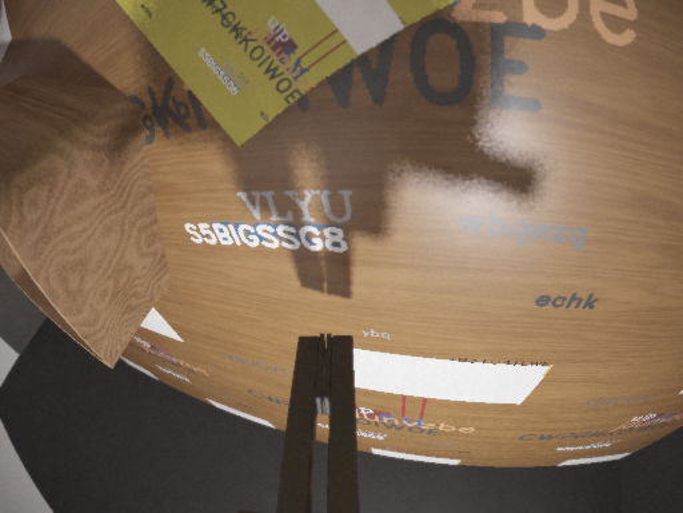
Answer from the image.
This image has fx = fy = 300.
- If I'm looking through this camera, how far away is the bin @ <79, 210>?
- About 9.6 cm.
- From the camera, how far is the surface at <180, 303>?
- 23.7 cm or so.
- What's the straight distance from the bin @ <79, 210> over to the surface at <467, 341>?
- Around 20.8 cm.
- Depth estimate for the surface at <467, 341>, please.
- 16.1 cm.
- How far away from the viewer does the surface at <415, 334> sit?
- 16.9 cm.
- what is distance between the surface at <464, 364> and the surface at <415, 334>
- Best guess: 4.6 cm.
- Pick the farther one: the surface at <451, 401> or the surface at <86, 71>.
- I'd go with the surface at <451, 401>.
